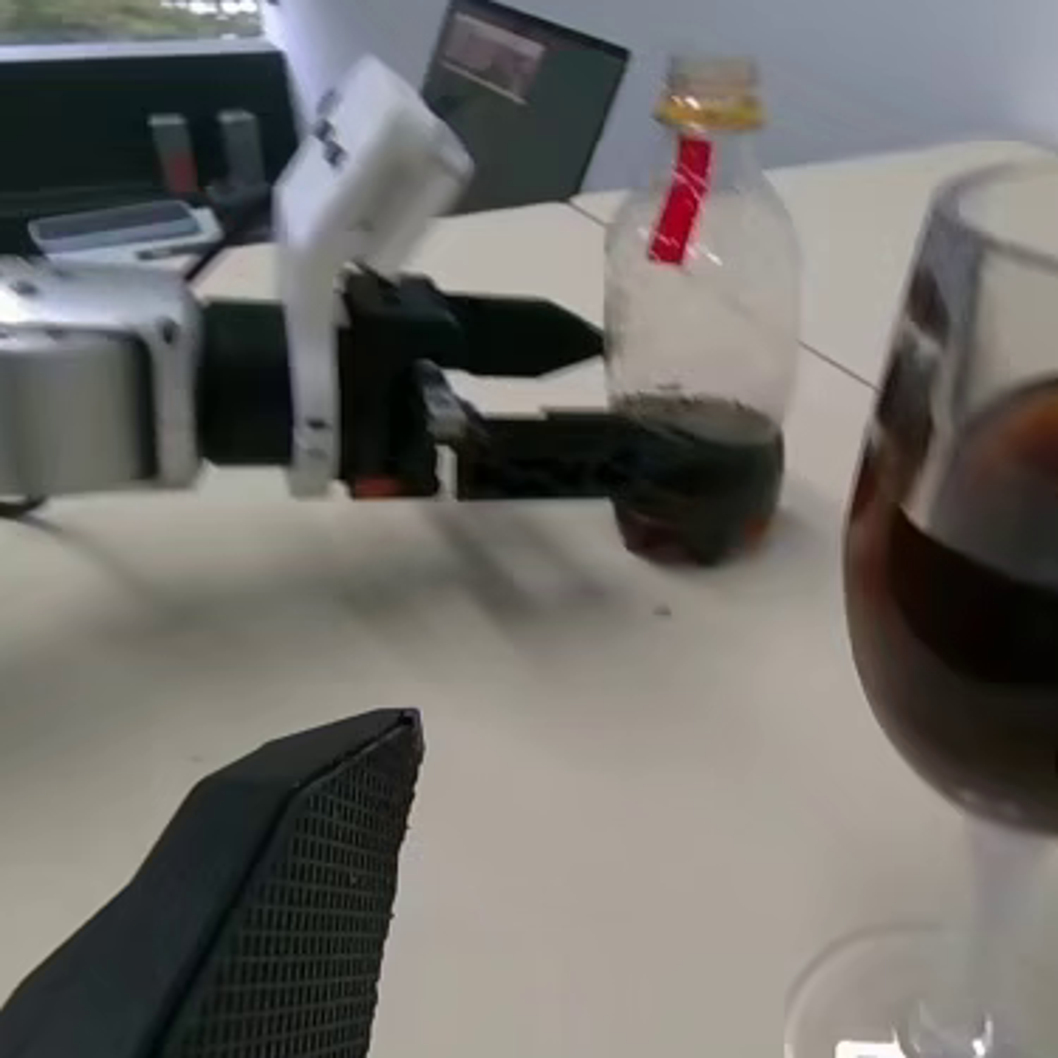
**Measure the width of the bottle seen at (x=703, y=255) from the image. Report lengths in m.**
0.062

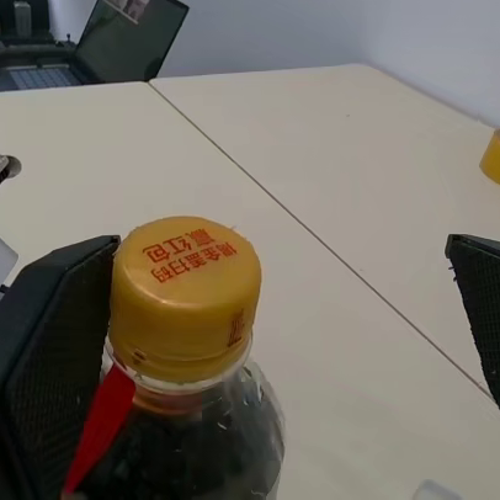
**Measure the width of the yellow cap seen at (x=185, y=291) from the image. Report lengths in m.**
0.025

